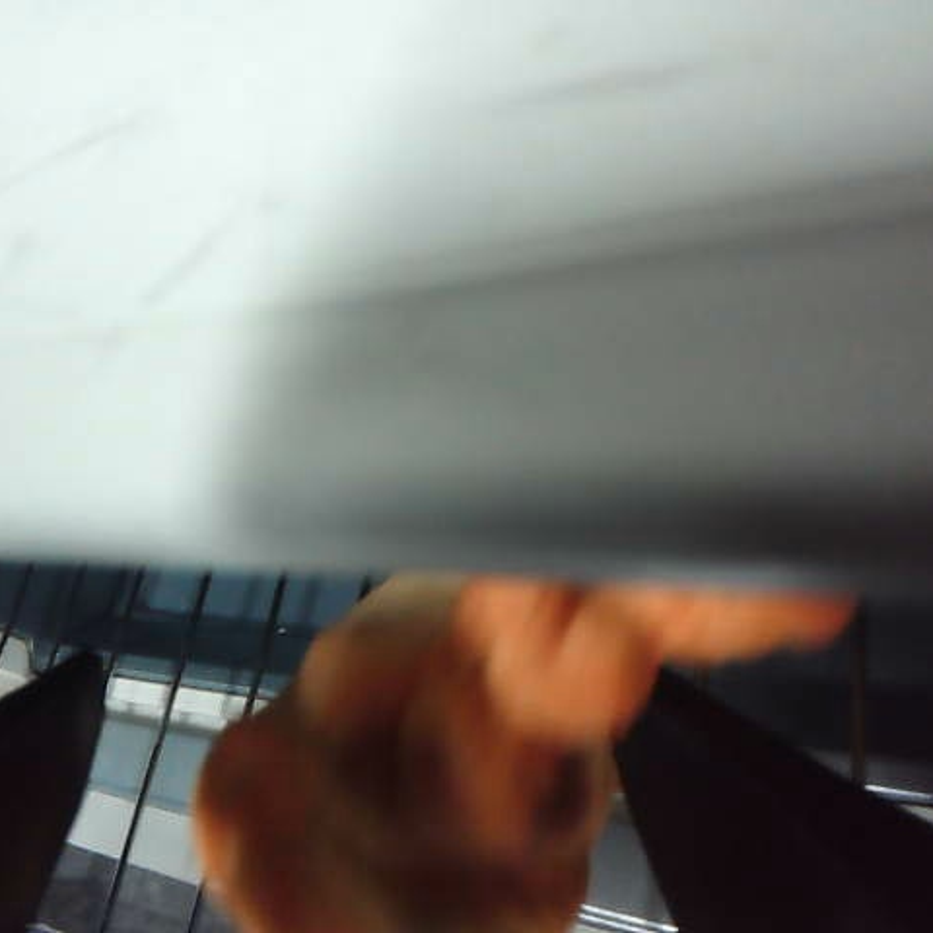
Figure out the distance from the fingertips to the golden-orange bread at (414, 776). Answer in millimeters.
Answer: around 24mm
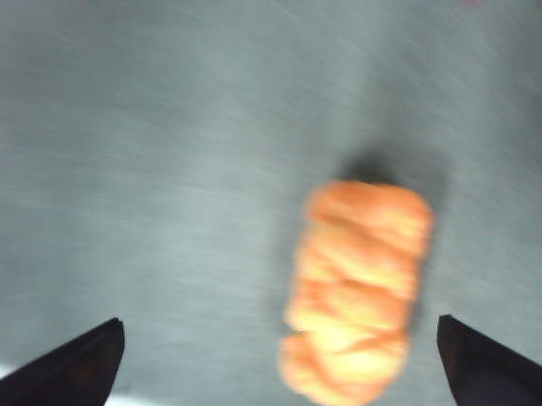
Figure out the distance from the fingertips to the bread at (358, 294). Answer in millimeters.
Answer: around 88mm
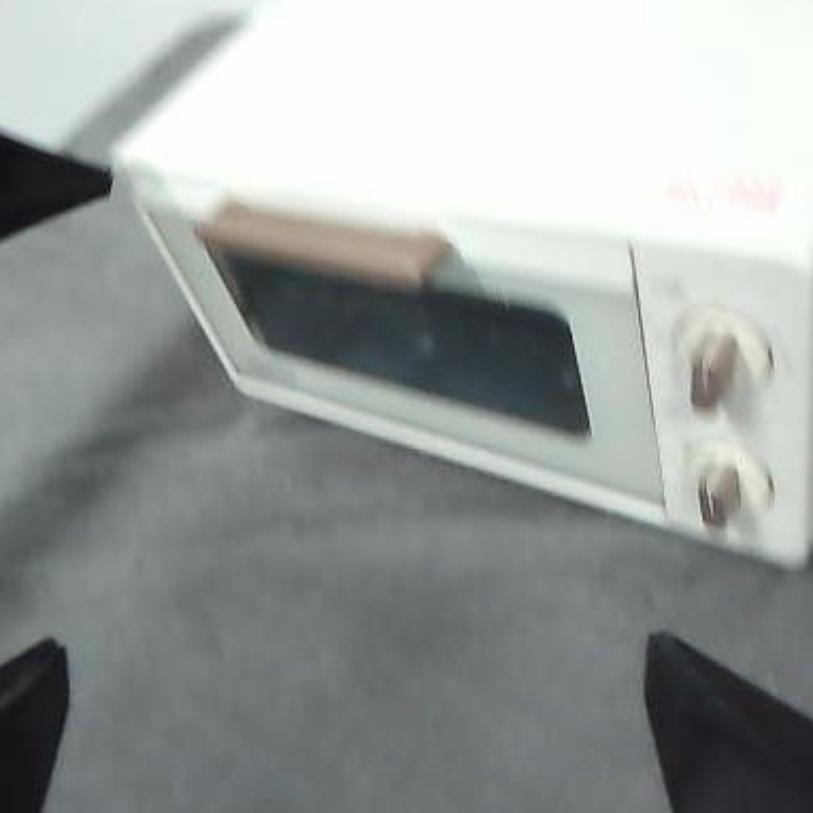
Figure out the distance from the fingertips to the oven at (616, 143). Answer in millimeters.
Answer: around 323mm
